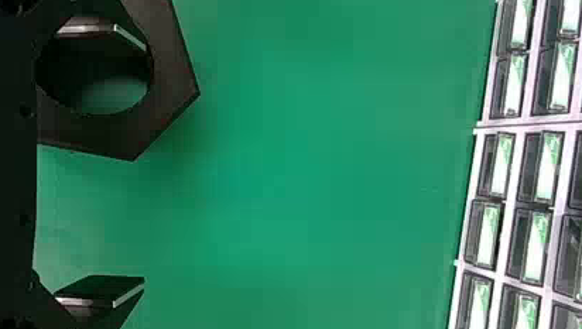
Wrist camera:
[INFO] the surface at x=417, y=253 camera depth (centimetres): 35
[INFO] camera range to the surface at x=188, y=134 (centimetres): 29
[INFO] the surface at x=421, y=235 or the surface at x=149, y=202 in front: surface at x=149, y=202
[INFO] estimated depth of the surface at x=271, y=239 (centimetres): 31
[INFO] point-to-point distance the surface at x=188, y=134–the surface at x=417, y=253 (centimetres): 28
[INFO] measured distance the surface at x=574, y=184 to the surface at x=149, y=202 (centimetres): 39
